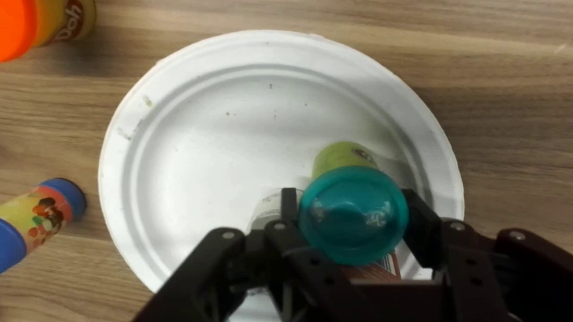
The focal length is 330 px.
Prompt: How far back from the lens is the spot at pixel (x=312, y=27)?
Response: Approximately 170 millimetres.

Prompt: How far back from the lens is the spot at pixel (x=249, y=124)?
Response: Approximately 194 millimetres.

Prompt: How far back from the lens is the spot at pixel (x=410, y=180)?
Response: Approximately 186 millimetres.

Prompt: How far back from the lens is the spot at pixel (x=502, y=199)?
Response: Approximately 195 millimetres.

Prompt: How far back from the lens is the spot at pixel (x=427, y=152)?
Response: Approximately 169 millimetres.

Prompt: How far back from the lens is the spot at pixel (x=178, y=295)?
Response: Approximately 88 millimetres.

